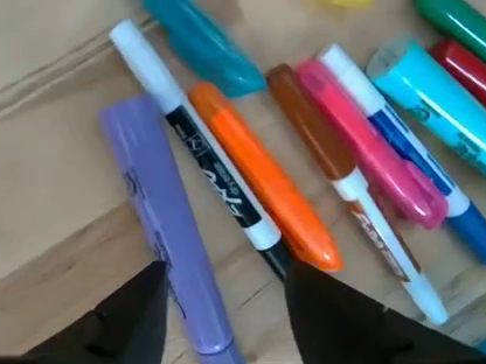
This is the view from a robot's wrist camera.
Distance from the fingertips to the orange marker @ (306, 232): 4.4 cm.
Aiming the end effector at the purple marker @ (132, 118) requires, in the camera image, a move up.
Along the gripper's pointing direction, the purple marker @ (132, 118) lies ahead of the fingertips by 1.9 cm.
The off-center distance of the purple marker @ (132, 118) from the gripper centerline is 2.8 cm to the left.
